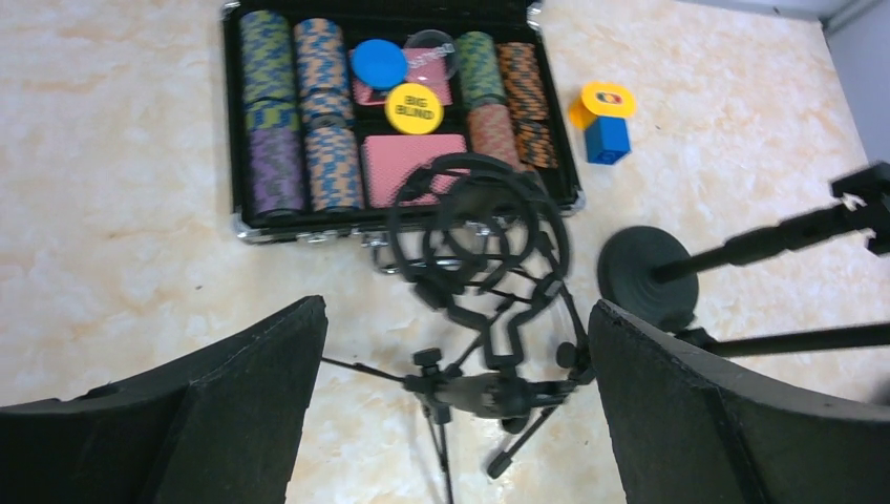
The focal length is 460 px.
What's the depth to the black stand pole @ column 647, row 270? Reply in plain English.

Along the camera's viewing axis, the black stand pole @ column 647, row 270 is 0.439 meters out.

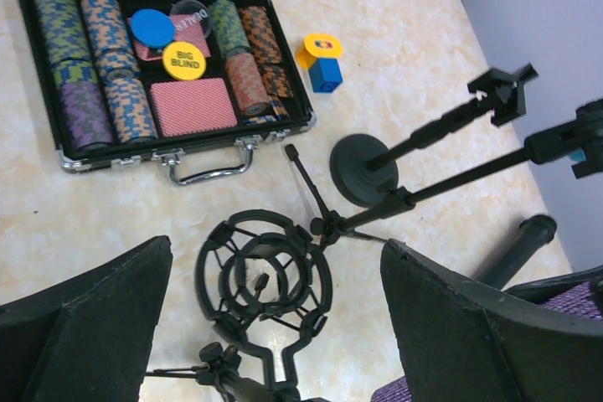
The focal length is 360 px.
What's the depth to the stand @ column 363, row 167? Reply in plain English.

Along the camera's viewing axis, the stand @ column 363, row 167 is 0.504 meters out.

